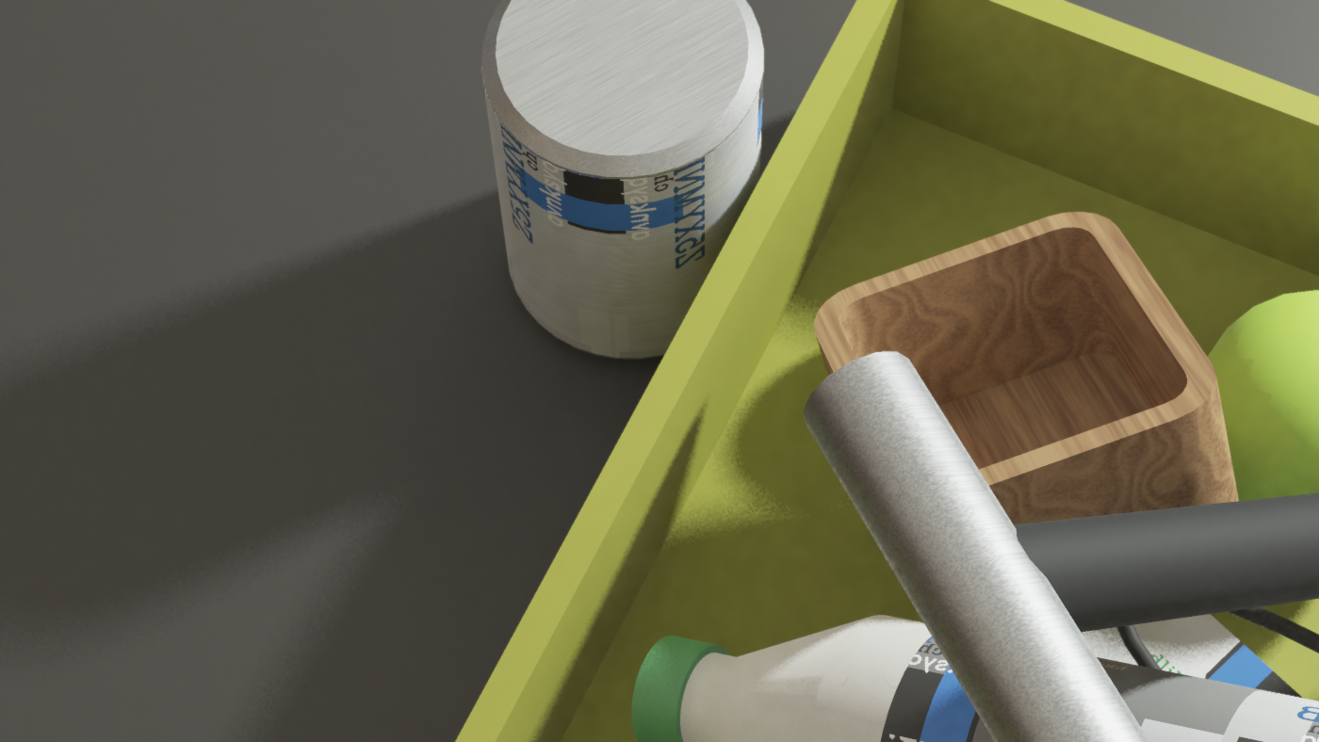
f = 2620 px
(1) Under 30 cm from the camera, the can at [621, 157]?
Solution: No.
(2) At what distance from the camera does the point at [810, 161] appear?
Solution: 71.4 cm.
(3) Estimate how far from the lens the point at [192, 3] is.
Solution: 82.4 cm.
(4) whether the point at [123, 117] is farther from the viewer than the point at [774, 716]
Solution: Yes.
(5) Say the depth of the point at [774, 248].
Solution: 71.5 cm.
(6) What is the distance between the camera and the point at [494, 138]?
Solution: 69.8 cm.
